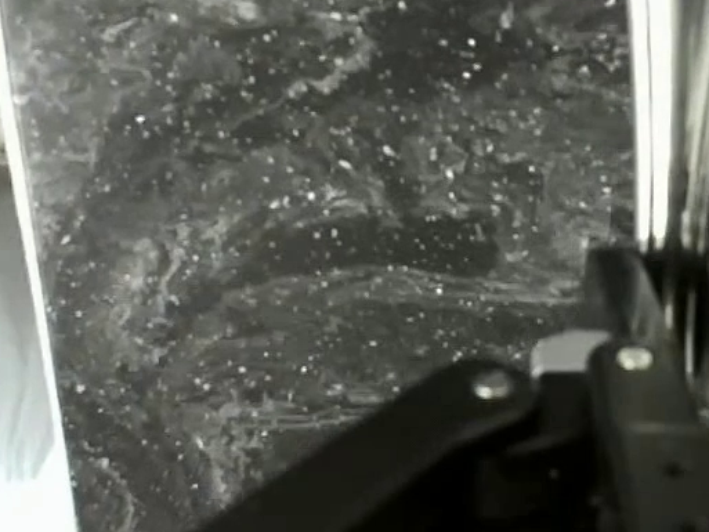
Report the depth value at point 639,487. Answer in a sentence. Relative to the camera, point 639,487 sits at a depth of 9.3 cm.
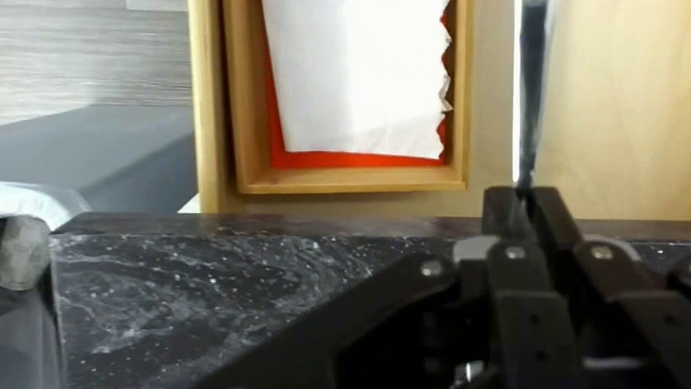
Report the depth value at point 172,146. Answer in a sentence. Relative to the camera, point 172,146 sits at a depth of 79.9 cm.
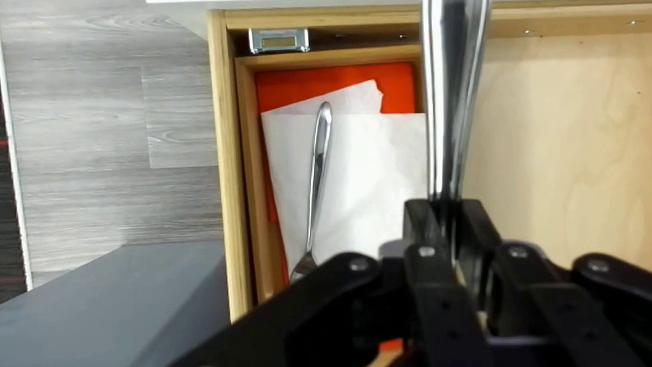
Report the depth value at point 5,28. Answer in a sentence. Relative to the camera, point 5,28 sits at a depth of 110.6 cm.
